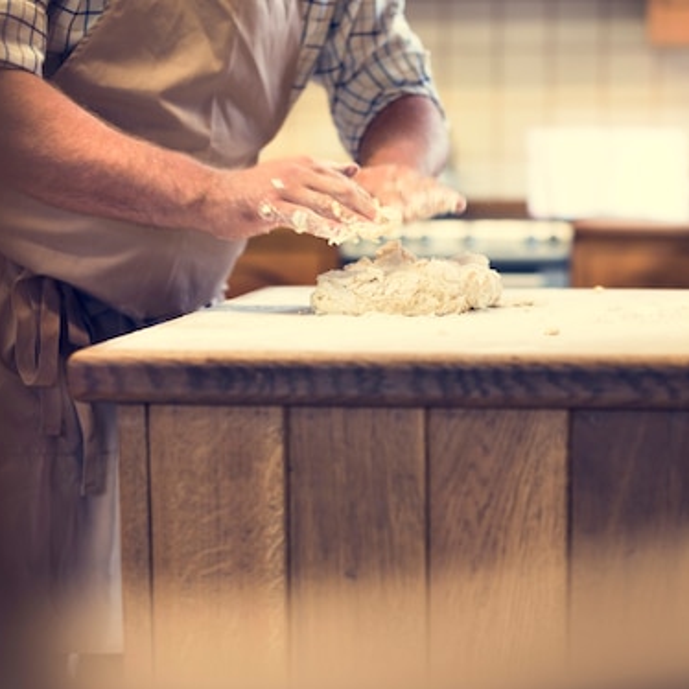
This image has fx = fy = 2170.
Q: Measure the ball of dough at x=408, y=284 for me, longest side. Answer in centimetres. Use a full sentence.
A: The true length of the ball of dough at x=408, y=284, not its pixel size, is 20 cm.
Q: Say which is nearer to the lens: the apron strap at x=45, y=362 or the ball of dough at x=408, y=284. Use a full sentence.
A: Of the apron strap at x=45, y=362 and the ball of dough at x=408, y=284, the lower depth value goes to the ball of dough.
